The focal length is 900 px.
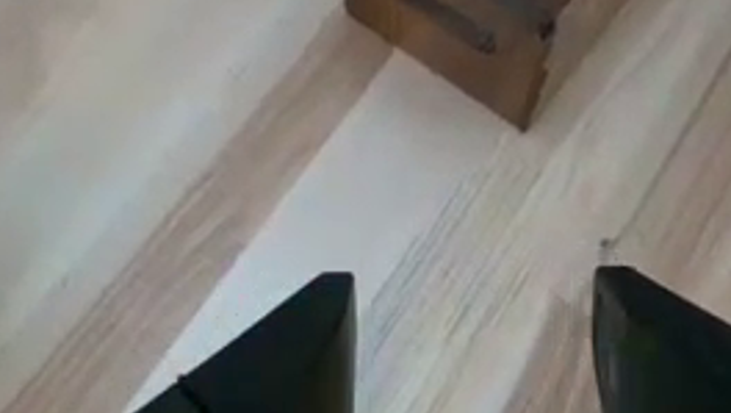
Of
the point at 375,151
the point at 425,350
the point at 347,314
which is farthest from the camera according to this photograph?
the point at 375,151

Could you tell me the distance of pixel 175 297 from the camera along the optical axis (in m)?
0.29

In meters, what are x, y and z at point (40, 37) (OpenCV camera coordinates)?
(-0.115, -0.060, 0.319)

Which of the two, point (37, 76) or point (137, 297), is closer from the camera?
point (137, 297)

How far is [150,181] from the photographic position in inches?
11.88

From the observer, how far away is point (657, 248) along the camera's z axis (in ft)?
0.95

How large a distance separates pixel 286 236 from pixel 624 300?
0.21m

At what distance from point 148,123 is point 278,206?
5.4 cm

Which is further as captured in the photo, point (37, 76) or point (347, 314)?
point (37, 76)

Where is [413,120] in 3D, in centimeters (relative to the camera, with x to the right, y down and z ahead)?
(1.7, -3.0, 30.6)

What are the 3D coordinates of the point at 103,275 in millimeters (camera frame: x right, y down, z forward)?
(-84, 22, 293)

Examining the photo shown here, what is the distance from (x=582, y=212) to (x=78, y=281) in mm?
165

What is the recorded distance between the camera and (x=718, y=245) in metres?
0.29

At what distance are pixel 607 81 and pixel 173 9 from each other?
0.512ft

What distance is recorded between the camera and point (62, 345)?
28.7cm

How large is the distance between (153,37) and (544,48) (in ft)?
0.47

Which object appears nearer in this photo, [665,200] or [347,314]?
[347,314]

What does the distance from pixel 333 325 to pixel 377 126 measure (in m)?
0.22

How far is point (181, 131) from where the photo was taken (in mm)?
307

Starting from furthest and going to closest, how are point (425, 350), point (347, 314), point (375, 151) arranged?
point (375, 151)
point (425, 350)
point (347, 314)

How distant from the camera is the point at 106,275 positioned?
0.961ft

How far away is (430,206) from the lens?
0.30 meters

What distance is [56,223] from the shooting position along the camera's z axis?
0.30 meters
